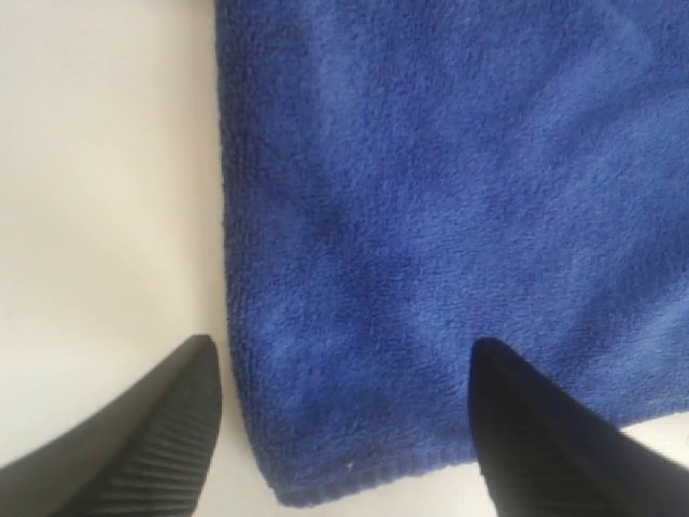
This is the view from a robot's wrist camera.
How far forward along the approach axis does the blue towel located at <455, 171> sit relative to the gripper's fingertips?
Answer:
3.8 centimeters.
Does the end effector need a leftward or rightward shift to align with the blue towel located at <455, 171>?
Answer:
Right.
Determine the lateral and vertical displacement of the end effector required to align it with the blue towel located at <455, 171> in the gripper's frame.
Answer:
Right: 2.9 centimeters, then up: 4.0 centimeters.
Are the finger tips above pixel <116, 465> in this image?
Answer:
Yes.
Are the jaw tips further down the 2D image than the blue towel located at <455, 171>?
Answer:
Yes.
